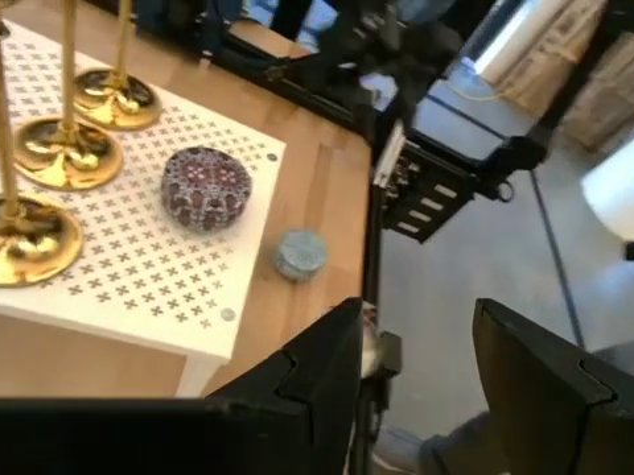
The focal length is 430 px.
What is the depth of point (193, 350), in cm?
28.5
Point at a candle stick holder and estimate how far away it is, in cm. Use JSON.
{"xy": [17, 236], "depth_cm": 24.9}
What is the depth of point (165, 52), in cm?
63.1
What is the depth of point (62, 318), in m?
0.254
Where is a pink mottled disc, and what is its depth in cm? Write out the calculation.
Pixel: (205, 176)
Edges: (163, 176), (244, 203)
Apparent size = √((244 - 163)² + (203 - 176)²) = 85 px
Physical size ≈ 5.8 cm
Depth = focal length × physical size / apparent size = 430 × 5.8 / 85 = 29.3 cm
